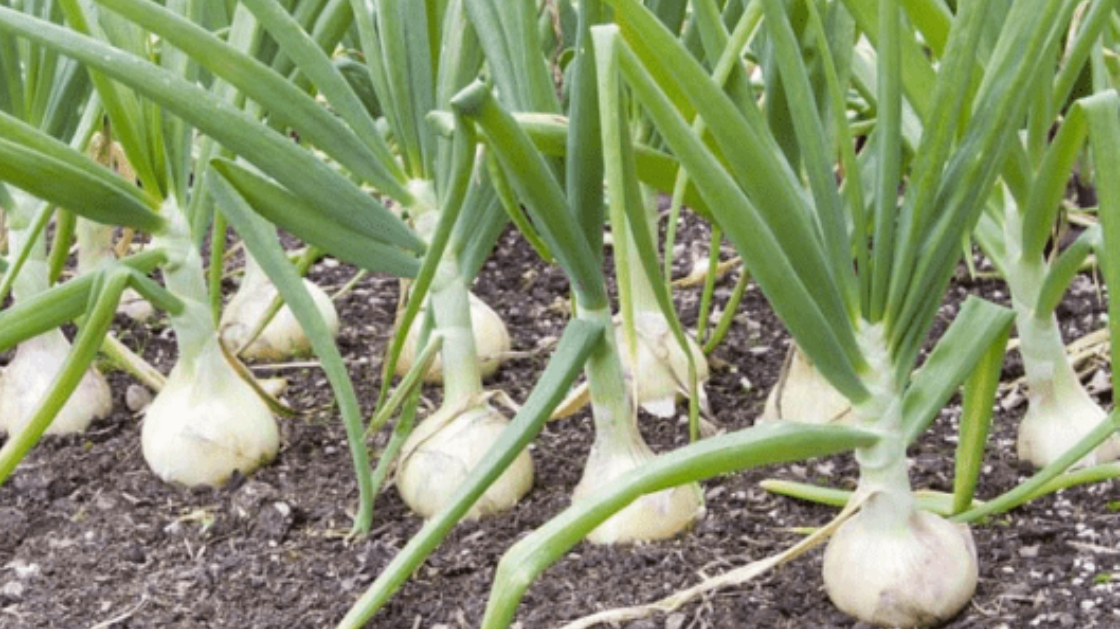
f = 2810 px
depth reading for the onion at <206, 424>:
1.6 meters
